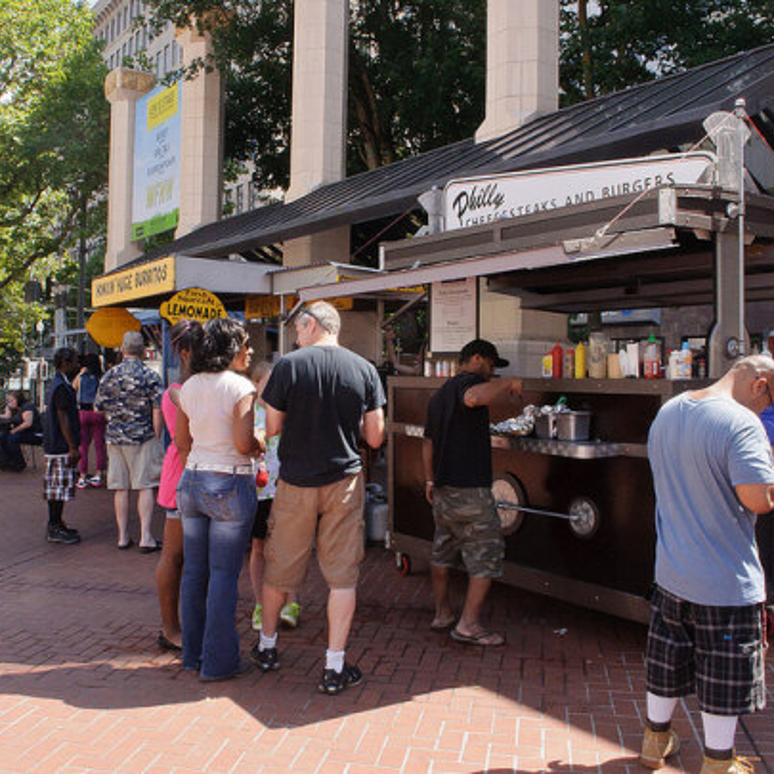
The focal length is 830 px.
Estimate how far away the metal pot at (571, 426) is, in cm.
500.4
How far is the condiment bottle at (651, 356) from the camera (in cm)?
503.9
